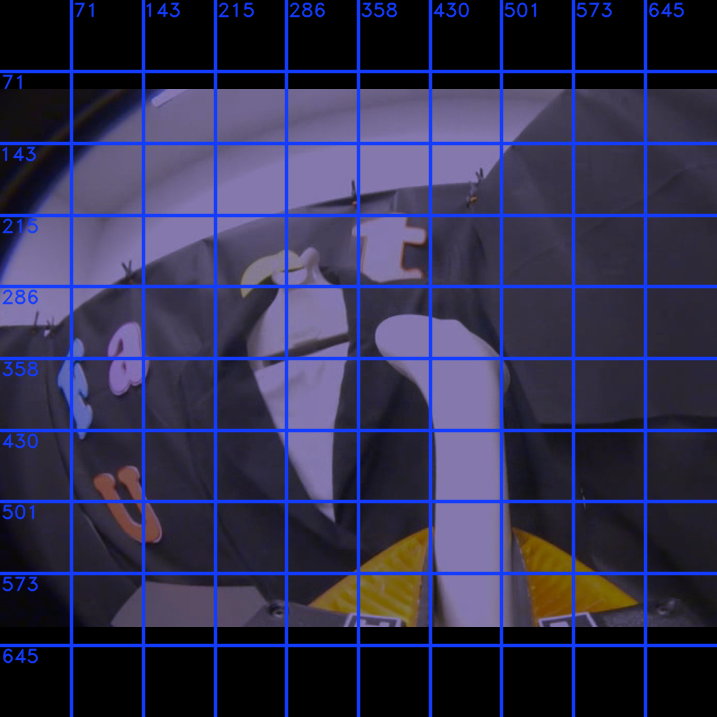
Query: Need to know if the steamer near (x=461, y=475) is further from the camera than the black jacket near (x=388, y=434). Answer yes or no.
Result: no
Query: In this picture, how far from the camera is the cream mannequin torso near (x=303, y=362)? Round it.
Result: Approximately 0.37m.
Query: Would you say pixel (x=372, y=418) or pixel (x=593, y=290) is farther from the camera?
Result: Probably pixel (x=593, y=290).
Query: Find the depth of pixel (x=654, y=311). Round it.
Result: The camera is 0.34m from pixel (x=654, y=311).
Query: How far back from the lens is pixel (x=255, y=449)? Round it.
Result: It's roughly 0.33m from the lens.
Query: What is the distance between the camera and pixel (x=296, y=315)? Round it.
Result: Looks like 0.41m.
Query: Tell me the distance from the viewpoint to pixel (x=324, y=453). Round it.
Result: Roughly 0.33m from the viewpoint.
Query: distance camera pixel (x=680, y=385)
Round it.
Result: The depth is 0.29m.
